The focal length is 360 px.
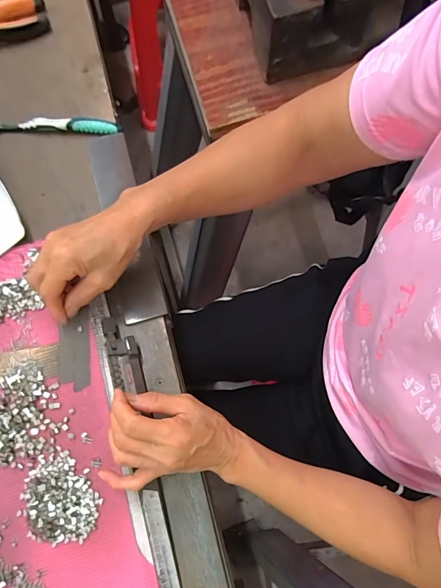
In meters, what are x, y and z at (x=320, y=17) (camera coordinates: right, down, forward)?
(0.117, -0.312, 0.549)

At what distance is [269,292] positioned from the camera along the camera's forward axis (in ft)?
1.909

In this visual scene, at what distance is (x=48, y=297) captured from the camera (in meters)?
0.357

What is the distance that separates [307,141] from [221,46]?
1.002ft

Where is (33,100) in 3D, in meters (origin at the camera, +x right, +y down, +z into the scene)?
(-0.242, -0.229, 0.533)

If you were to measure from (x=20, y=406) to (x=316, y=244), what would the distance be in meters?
1.107

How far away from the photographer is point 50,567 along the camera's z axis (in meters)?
0.290

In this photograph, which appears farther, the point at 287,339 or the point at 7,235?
the point at 287,339

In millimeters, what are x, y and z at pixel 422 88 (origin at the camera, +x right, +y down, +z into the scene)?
(141, -133, 310)

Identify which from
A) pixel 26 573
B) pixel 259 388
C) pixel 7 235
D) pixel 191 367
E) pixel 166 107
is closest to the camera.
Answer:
pixel 26 573

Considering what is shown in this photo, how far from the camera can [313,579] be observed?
64.1cm

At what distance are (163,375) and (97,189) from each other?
0.241 m

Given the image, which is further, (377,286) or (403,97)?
(377,286)

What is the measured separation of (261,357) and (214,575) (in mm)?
313

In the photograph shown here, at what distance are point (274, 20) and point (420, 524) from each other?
581 mm

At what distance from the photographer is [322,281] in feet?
1.857

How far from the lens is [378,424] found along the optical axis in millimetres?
395

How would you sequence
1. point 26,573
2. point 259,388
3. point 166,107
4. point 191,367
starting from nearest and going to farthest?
1. point 26,573
2. point 191,367
3. point 259,388
4. point 166,107

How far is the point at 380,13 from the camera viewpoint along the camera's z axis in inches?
22.92

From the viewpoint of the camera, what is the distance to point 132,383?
36.6 cm

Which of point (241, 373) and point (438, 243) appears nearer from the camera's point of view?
point (438, 243)

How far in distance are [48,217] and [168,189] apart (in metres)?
0.174

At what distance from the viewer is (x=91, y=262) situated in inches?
13.84
